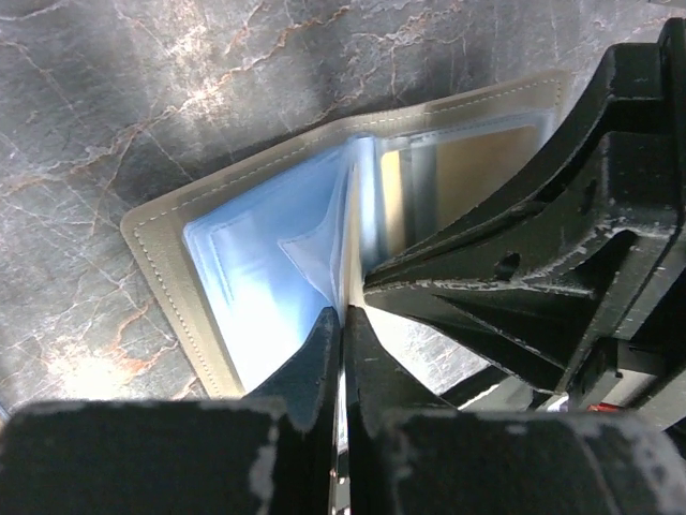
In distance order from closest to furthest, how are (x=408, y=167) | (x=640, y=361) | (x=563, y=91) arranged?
(x=640, y=361), (x=408, y=167), (x=563, y=91)

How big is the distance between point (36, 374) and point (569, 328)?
0.545ft

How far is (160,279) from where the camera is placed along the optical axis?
0.485 ft

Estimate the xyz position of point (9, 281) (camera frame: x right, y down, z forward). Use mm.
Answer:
(-89, 6, 124)

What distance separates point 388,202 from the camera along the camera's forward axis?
171 millimetres

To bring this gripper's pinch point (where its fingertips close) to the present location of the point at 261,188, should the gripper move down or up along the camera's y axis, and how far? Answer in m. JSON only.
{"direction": "up", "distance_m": 0.041}

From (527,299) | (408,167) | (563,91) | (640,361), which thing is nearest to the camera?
(640,361)

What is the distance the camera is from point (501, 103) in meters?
0.180

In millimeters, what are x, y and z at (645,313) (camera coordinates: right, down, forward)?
(68, 13, 102)

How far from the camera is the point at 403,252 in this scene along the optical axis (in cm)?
16.9

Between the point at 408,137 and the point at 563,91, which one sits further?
the point at 563,91

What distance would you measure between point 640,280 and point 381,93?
0.097 m

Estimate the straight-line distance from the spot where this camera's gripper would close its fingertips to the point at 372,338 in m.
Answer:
0.036

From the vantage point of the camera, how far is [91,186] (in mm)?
122

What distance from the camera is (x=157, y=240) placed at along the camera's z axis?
0.140m

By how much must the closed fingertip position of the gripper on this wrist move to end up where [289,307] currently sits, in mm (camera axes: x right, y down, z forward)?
(-20, 0, 24)

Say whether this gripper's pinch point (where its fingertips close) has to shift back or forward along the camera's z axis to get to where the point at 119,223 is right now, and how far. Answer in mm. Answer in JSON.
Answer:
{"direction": "back", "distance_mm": 18}

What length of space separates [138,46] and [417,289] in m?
0.109

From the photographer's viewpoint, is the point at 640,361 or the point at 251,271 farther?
the point at 251,271

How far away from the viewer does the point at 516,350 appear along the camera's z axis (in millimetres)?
163

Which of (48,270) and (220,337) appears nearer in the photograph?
(48,270)

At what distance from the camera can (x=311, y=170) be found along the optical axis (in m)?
0.151

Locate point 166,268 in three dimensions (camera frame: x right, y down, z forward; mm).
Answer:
(-56, 4, 147)

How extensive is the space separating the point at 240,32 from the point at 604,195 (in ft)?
0.313

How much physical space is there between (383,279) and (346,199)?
35 millimetres

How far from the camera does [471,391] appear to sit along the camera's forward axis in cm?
33.2

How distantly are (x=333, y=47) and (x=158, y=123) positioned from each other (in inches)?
2.16
